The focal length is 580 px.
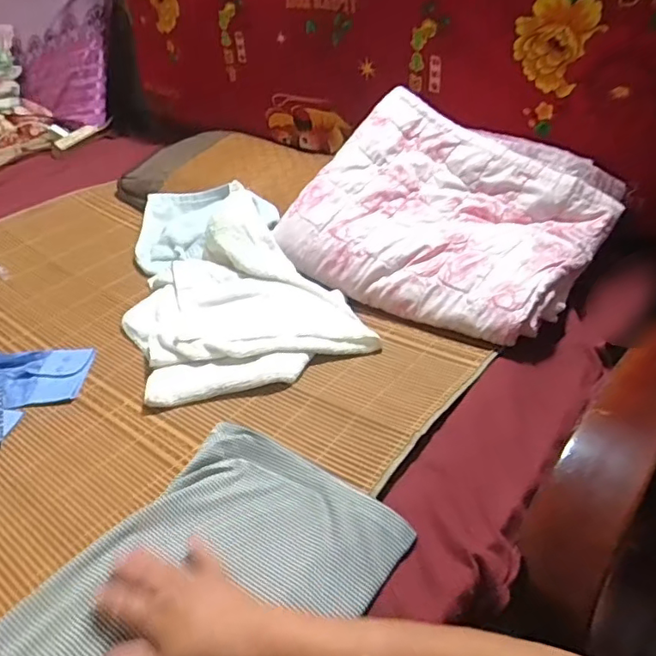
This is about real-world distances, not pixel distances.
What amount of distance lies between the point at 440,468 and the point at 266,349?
0.963 ft

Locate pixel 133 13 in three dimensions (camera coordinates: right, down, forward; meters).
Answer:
(-0.469, -0.758, 1.389)

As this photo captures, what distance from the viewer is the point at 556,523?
49.0 centimetres

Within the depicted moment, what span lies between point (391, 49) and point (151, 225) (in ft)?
1.788

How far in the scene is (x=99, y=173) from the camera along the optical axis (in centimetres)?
144.6

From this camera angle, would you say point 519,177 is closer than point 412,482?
No

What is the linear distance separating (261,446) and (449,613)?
26.6 cm

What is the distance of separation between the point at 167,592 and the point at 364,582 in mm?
174

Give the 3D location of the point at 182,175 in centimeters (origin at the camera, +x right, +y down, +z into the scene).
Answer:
(-30.5, -31.9, 120.6)

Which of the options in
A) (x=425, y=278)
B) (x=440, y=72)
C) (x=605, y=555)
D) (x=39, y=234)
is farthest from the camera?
(x=39, y=234)

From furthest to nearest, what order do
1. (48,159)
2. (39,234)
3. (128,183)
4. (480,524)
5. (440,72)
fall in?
(48,159) > (128,183) > (39,234) > (440,72) > (480,524)

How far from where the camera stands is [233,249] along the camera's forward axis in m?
0.913

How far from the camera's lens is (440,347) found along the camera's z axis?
794mm

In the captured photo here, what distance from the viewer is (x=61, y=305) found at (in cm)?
97.3

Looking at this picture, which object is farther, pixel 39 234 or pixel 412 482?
pixel 39 234

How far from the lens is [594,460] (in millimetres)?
496

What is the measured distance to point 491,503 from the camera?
0.600m

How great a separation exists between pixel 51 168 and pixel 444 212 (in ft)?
3.495

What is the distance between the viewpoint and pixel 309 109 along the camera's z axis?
119.4cm

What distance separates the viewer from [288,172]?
1.148 meters

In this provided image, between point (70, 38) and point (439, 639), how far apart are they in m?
1.673

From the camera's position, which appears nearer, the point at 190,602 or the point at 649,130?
the point at 190,602

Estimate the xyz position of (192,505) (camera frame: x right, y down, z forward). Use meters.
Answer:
(-0.142, 0.187, 0.606)
